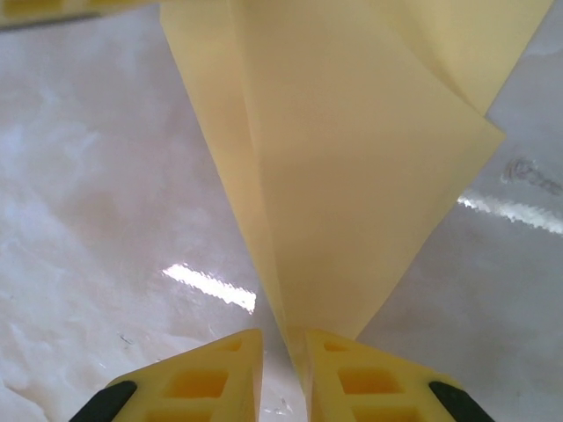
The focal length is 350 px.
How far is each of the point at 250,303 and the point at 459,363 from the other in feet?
0.20

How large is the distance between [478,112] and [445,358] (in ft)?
0.22

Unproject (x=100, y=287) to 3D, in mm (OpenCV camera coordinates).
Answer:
(-63, 25, 119)

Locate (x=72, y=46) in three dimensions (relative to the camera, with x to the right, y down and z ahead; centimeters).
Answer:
(-6.7, -5.4, 10.9)

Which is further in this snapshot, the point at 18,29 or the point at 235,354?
the point at 18,29

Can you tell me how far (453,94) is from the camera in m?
0.09

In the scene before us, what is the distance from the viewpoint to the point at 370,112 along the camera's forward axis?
9.1 cm

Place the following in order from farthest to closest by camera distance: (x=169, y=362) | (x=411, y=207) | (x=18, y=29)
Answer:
(x=18, y=29), (x=411, y=207), (x=169, y=362)

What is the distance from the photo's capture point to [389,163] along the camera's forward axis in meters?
0.09

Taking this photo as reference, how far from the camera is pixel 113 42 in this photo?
106 millimetres

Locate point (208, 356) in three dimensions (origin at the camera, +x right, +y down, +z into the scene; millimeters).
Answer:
(-16, 30, 73)

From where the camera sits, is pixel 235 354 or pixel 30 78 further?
pixel 30 78

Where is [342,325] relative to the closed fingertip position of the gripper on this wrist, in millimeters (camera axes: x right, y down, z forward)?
(17, -3, 8)

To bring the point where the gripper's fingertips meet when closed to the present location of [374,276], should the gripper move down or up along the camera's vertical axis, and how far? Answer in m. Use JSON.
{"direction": "up", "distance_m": 0.018}

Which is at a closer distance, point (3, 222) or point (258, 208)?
point (258, 208)

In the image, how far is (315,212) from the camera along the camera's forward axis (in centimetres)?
9.9

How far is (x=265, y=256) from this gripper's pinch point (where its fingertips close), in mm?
26

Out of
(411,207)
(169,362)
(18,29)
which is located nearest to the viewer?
(169,362)

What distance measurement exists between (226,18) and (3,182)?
9.8cm

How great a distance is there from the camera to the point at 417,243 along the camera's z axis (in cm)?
9.3

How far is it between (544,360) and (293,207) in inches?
3.06

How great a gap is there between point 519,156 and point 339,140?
0.146ft

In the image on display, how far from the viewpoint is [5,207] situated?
124mm

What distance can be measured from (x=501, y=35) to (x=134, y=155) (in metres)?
0.11

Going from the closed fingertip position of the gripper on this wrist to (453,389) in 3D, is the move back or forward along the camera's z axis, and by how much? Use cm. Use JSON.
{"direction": "back", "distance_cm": 3.3}

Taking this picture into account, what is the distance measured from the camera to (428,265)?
93 millimetres

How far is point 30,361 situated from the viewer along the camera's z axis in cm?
13.1
